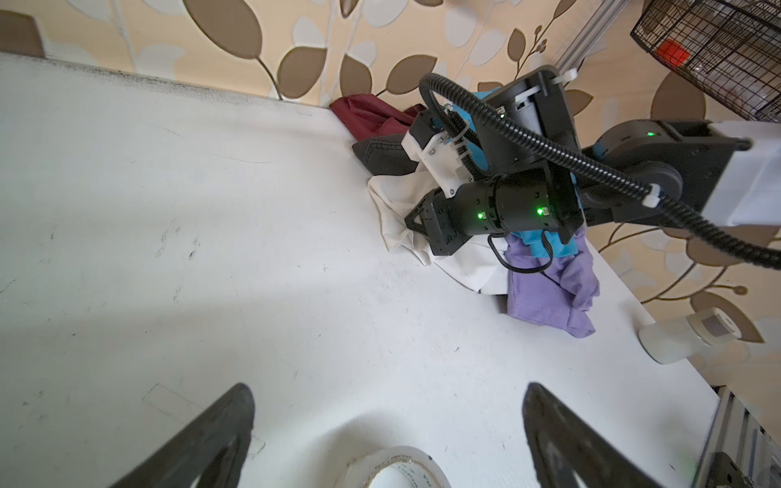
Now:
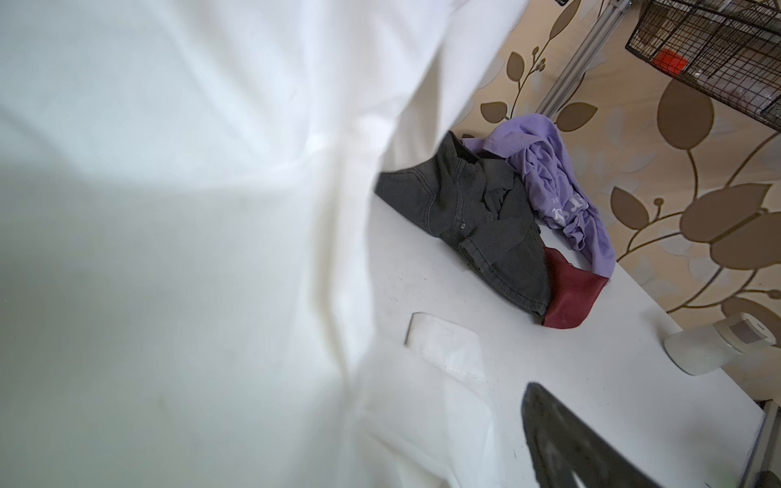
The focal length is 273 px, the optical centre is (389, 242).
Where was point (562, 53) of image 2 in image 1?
[563, 34]
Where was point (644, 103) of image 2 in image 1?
[640, 95]
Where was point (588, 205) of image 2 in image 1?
hidden
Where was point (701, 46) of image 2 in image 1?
[705, 39]
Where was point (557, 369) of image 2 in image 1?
[543, 359]
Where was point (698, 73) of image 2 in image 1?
[699, 68]
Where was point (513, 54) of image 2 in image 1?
[515, 31]
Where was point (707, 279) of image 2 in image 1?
[680, 274]
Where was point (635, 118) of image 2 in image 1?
[629, 110]
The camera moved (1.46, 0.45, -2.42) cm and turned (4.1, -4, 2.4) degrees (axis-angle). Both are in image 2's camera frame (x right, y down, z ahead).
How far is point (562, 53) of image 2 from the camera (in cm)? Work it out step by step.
Same point in image 1: (563, 34)
Lens distortion: small, but non-square pixels can throw off triangulation
Estimated depth ≈ 67.9 cm
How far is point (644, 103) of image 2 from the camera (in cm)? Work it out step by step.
Same point in image 1: (640, 95)
Lens distortion: small, but non-square pixels can throw off triangulation
Estimated depth ≈ 61.4 cm
